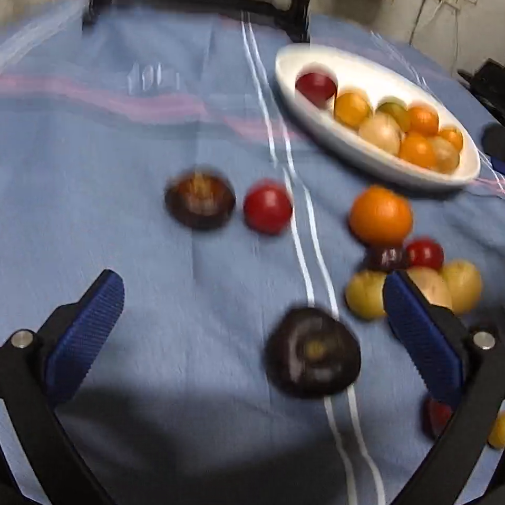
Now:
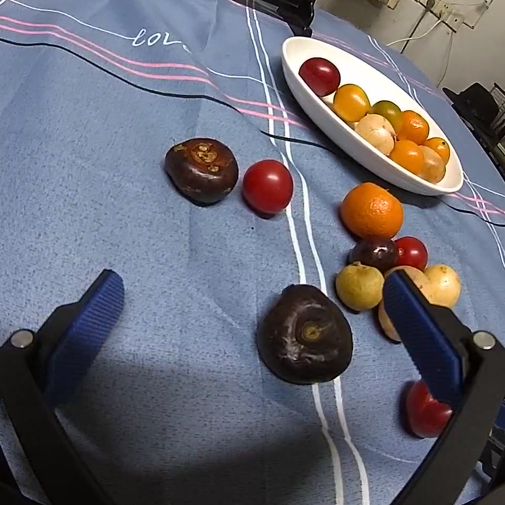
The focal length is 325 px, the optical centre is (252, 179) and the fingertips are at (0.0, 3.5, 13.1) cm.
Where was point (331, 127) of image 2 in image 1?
[330, 137]
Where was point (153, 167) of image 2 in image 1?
[155, 202]
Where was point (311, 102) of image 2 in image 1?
[308, 114]
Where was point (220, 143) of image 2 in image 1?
[217, 171]
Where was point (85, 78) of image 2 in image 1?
[86, 123]
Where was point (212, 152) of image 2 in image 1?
[206, 183]
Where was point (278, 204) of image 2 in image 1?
[280, 223]
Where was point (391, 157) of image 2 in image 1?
[399, 156]
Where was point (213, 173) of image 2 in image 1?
[209, 203]
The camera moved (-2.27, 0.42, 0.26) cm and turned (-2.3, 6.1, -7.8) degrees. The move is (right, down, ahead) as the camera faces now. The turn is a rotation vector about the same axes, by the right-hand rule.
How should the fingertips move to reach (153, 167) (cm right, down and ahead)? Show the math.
In image 1: (155, 202)
Lens distortion: small
With the camera's turn undone = (155, 202) rotated by (2.3, -6.1, 7.8) degrees = (115, 173)
Shift in x = 115 − 153 = -38 px
Pixels from centre = 115 − 252 = -137 px
Depth = (focal length × move right − pixels from centre × move ahead) ÷ shift = (325 × (-2.27) − (-137) × 0.26) ÷ (-38) = (-737.75 − (-35.62)) ÷ (-38) = -702.13 ÷ (-38) = 18.5 cm
Right of the camera ≈ -5.8 cm
Down from the camera ≈ -0.7 cm
Offset = (right, down, depth) − fingertips = (-5.8, -0.7, 18.5) − (0.0, 3.5, 13.1) = (-5.8, -4.2, 5.4) cm
Would the fingertips close on that exact spot? no
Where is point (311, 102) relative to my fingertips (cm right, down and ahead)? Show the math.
In image 1: (308, 114)
Lens distortion: small
With the camera's turn undone = (308, 114) rotated by (2.3, -6.1, 7.8) degrees = (282, 107)
Shift in x = 282 − 311 = -29 px
Pixels from centre = 282 − 252 = 30 px
Depth = (focal length × move right − pixels from centre × move ahead) ÷ shift = (325 × (-2.27) − 30 × 0.26) ÷ (-29) = (-737.75 − 7.8) ÷ (-29) = -745.55 ÷ (-29) = 25.7 cm
Right of the camera ≈ 4.9 cm
Down from the camera ≈ -6.3 cm
Offset = (right, down, depth) − fingertips = (4.9, -6.3, 25.7) − (0.0, 3.5, 13.1) = (4.9, -9.8, 12.6) cm
Would the fingertips close on that exact spot? no
